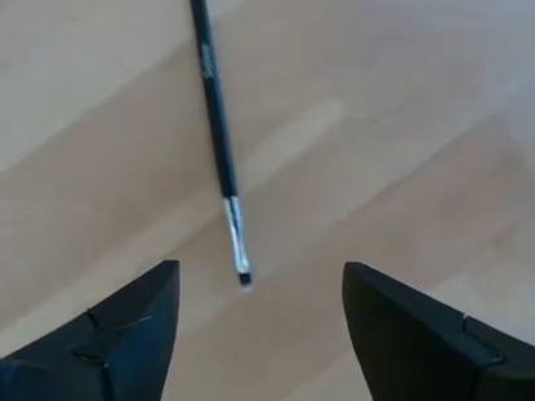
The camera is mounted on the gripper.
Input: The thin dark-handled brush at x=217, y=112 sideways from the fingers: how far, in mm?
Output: 12 mm to the left
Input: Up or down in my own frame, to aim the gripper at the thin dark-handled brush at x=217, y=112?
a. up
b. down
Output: a.
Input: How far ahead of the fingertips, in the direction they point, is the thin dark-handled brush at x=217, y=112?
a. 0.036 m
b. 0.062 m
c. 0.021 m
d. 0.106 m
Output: b.
